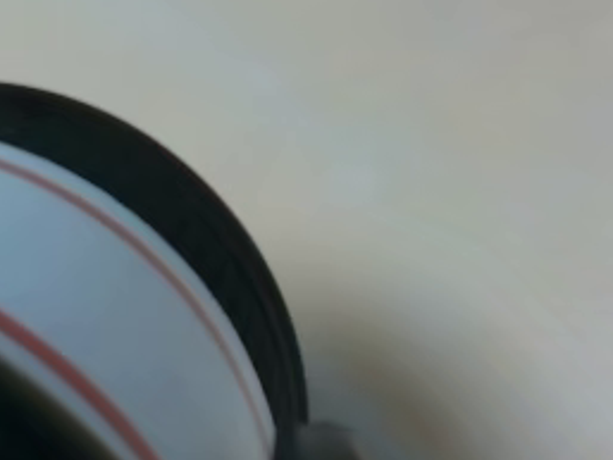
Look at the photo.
The point at (58, 89) sits 29.1 cm from the camera.
The point at (587, 449) sits 29.6 cm from the camera.
The point at (576, 339) sits 29.3 cm from the camera.
The point at (499, 36) sits 28.5 cm from the camera.
The point at (320, 96) sits 28.9 cm from the camera.
The point at (361, 280) sits 29.4 cm from the camera.
